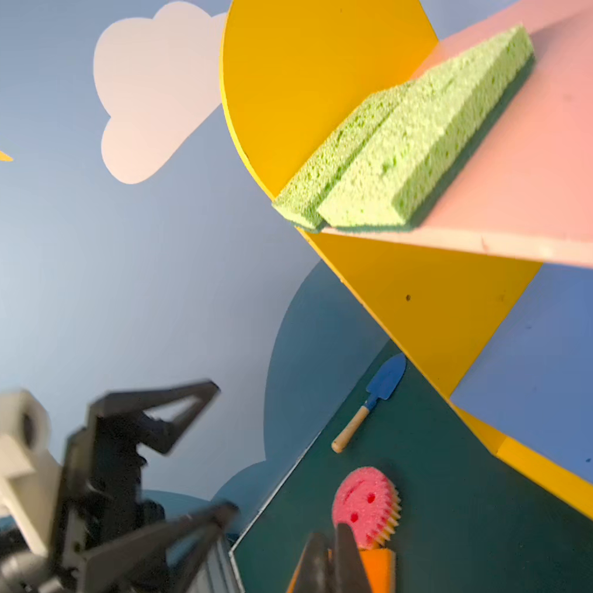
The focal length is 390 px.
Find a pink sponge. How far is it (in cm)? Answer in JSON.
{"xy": [367, 502], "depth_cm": 57.2}
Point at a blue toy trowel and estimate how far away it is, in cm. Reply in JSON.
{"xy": [391, 371], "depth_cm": 74.9}
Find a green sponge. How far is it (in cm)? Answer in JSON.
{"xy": [391, 179], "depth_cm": 18.9}
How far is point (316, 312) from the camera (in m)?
0.795
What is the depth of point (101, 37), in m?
0.555
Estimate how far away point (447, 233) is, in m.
0.173
